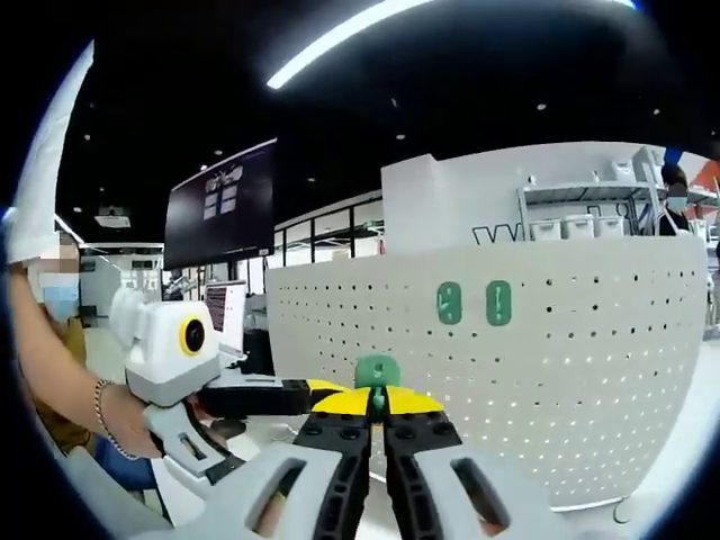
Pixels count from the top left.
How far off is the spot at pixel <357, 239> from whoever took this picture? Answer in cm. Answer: 420 centimeters
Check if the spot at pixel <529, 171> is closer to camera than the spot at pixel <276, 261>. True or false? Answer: true
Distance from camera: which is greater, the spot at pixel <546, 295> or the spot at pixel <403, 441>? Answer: the spot at pixel <546, 295>
